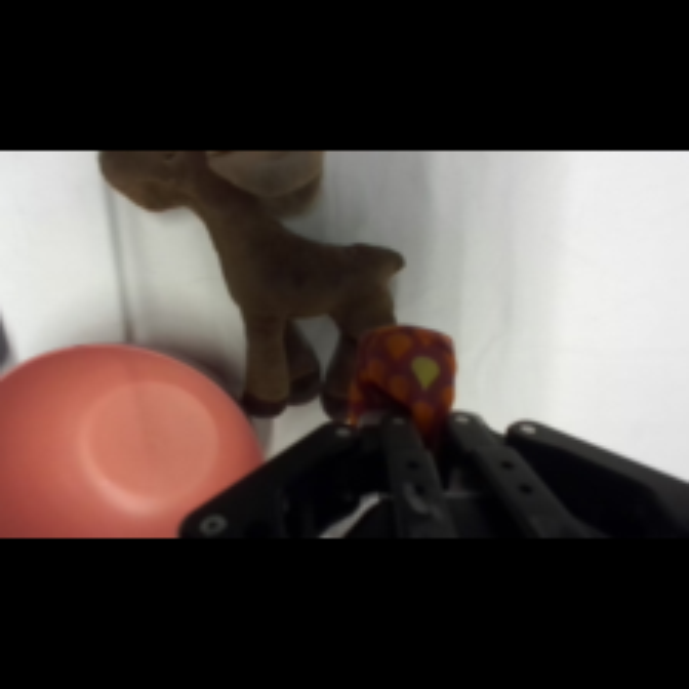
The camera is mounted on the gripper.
Give me the range from the camera to the red ball at x=404, y=376. Measure in cm. A rough figure will do. Format: JSON
Answer:
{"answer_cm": 13}
Pixel x=641, y=426 or the pink bowl at x=115, y=447, farther from camera? Format: JSON
Answer:
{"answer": "pixel x=641, y=426"}
nearer the camera? pixel x=296, y=490 or pixel x=164, y=426
Format: JSON
Answer:
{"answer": "pixel x=296, y=490"}
Camera distance of the white table at x=585, y=293? Measure in cm. A rough figure will do. Format: JSON
Answer:
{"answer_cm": 29}
Find the distance between pixel x=219, y=318 and the camera. Measure in cm. A rough figure will do. Format: JSON
Answer:
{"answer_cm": 26}
Say the depth of pixel x=542, y=361. Measure in cm. A rough figure will do. Format: JSON
Answer:
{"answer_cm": 30}
What's the distance from my viewpoint to pixel x=272, y=315? Measure in cm. A rough figure will do. Format: JSON
Answer:
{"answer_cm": 22}
